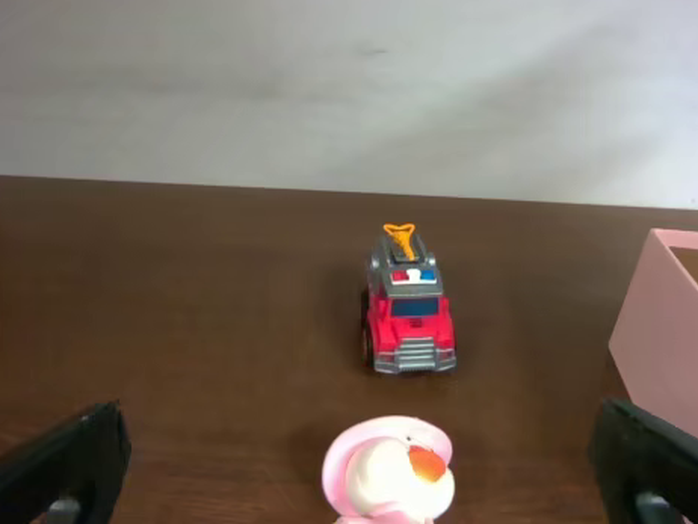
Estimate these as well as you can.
Prompt: What side-to-side motion aligns the claw with the red toy truck (centimeters)?
Response: 3.3 to the right

Prompt: What is the forward (approach-axis) distance from the jaw tips to the red toy truck (centimeters)?
Response: 20.5

